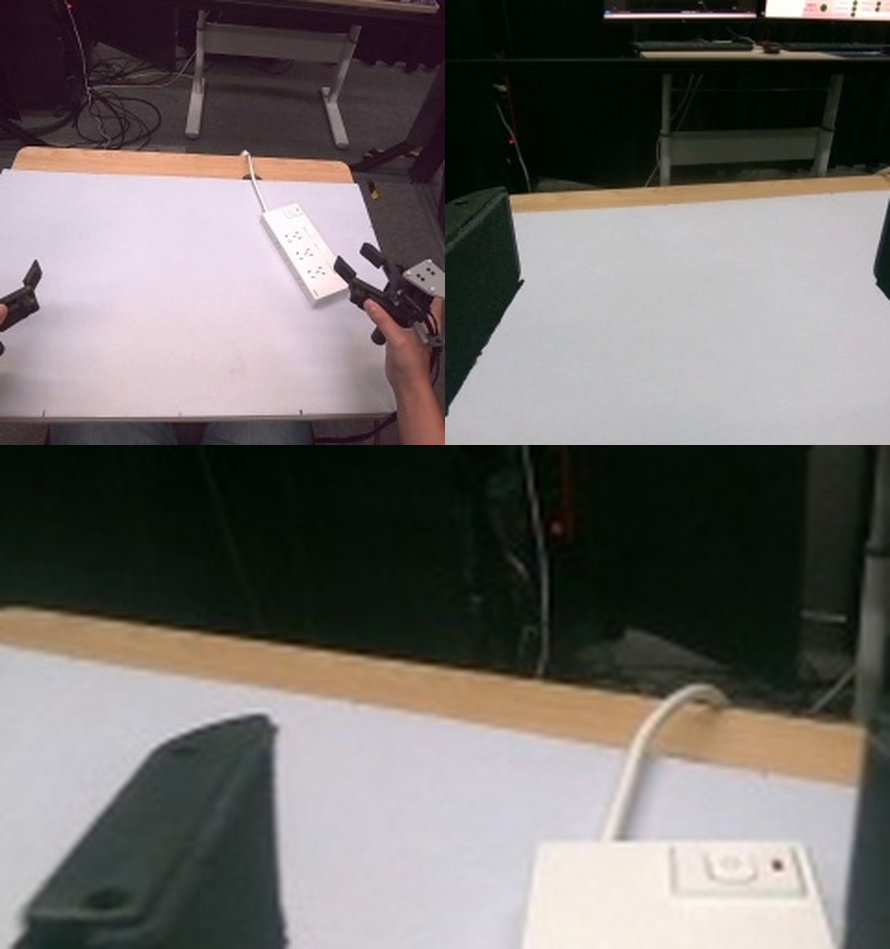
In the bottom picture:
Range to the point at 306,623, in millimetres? 1650 millimetres
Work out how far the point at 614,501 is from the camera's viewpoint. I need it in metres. 2.014 metres
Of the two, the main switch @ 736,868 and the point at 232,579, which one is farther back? the point at 232,579
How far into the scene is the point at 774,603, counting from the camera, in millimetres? 1838 millimetres
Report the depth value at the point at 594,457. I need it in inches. 80.0 inches
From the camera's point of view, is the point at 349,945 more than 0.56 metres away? nope
